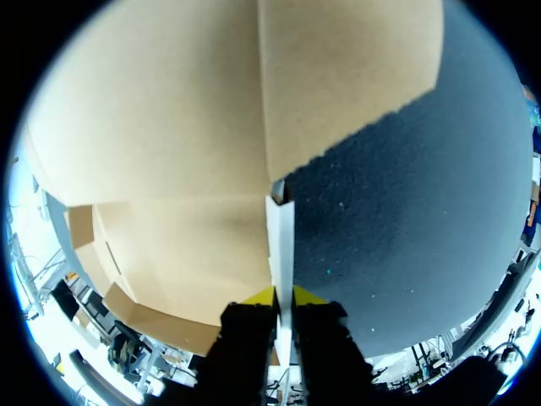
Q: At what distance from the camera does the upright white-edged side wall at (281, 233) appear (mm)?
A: Roughly 67 millimetres from the viewpoint.
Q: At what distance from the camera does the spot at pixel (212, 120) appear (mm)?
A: Roughly 74 millimetres from the viewpoint.
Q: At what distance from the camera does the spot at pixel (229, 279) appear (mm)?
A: Roughly 116 millimetres from the viewpoint.
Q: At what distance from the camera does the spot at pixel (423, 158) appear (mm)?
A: Roughly 78 millimetres from the viewpoint.
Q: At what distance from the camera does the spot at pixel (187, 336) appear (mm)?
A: Roughly 127 millimetres from the viewpoint.
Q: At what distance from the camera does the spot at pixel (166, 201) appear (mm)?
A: Roughly 96 millimetres from the viewpoint.
